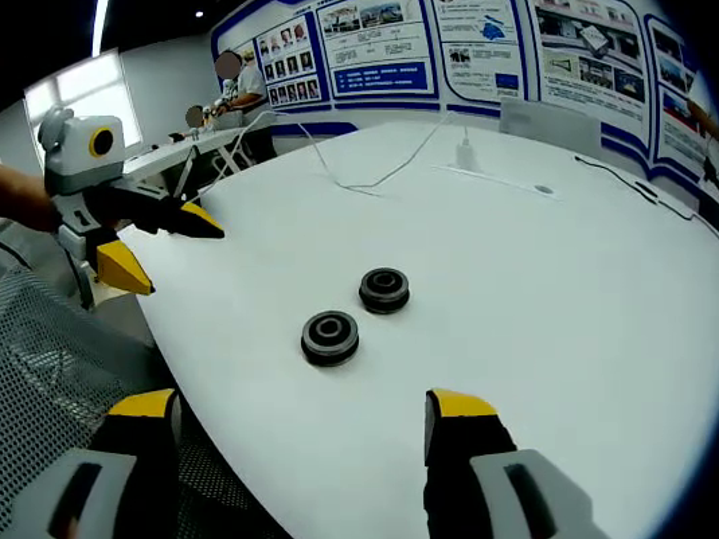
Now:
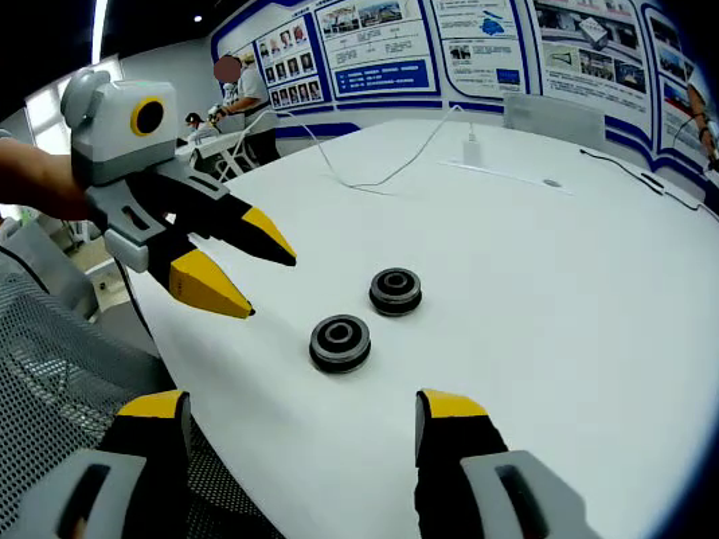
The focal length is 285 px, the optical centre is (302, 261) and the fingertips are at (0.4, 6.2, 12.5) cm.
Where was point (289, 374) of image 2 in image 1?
[281, 366]
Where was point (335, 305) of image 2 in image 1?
[325, 301]
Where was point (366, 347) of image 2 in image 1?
[355, 341]
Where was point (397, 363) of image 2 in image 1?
[386, 358]
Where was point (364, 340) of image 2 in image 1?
[353, 335]
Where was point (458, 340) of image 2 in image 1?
[445, 338]
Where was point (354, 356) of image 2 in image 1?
[343, 350]
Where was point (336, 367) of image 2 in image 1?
[326, 360]
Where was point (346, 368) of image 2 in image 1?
[335, 361]
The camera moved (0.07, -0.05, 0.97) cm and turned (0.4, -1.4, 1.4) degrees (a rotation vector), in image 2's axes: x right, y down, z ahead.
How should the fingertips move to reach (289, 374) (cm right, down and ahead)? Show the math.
In image 1: (281, 366)
Lens distortion: small
Without the rotation = (281, 366) rotated by (-0.4, 1.4, -1.4) degrees = (291, 369)
Parallax in y = 369 - 374 = -5 px, too small to triangulate
Depth by eye ≈ 19.9 cm
Right of the camera ≈ -0.9 cm
Down from the camera ≈ 8.3 cm
From the fingertips = (right, down, depth) - fingertips = (-0.9, 8.3, 19.9) - (0.4, 6.2, 12.5) = (-1.3, 2.1, 7.4) cm
If I closed now, would that point be between the fingertips? no
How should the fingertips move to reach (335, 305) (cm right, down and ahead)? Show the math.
In image 1: (325, 301)
Lens distortion: small
Without the rotation = (325, 301) rotated by (-0.4, 1.4, -1.4) degrees = (333, 302)
Parallax in y = 302 - 305 = -3 px, too small to triangulate
Depth by eye ≈ 25.1 cm
Right of the camera = (x - centre x) · depth / focal length = (335 - 302) · 25.1 / 285 = 2.9 cm
Down from the camera = (y - centre y) · depth / focal length = (305 - 261) · 25.1 / 285 = 3.9 cm
From the fingertips = (right, down, depth) - fingertips = (2.9, 3.9, 25.1) - (0.4, 6.2, 12.5) = (2.5, -2.3, 12.6) cm
If I closed now, would that point be between the fingertips? no
